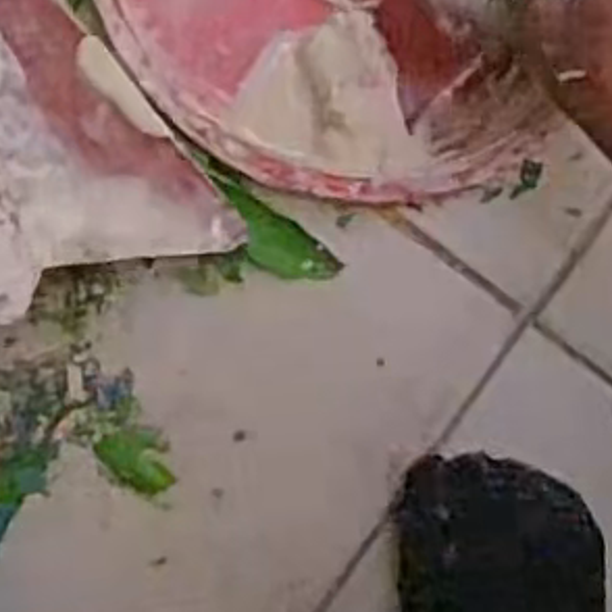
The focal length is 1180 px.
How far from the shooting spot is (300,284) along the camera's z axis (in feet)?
2.016

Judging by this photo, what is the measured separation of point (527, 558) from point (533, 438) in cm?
6.0

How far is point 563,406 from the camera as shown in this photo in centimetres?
62.4

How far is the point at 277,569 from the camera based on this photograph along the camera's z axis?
2.029ft

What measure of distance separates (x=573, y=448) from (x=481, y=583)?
3.32 inches

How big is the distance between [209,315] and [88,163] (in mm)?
103

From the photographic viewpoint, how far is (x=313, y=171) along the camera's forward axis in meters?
0.596

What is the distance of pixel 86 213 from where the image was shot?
554 millimetres

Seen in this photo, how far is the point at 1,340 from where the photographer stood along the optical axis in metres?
0.602

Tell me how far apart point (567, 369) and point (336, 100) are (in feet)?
0.616

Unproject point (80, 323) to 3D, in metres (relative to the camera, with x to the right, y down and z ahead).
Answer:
(-0.114, 0.008, 0.605)

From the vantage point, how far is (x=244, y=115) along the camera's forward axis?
0.590 meters

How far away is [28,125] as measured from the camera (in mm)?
552

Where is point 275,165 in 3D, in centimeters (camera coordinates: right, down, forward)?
(-1.5, -7.1, 59.4)

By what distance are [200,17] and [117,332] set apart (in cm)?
16.5

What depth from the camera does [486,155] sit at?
597 millimetres

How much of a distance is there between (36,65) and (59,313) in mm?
126

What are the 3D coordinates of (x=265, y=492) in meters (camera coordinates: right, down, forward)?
(-0.020, 0.095, 0.617)
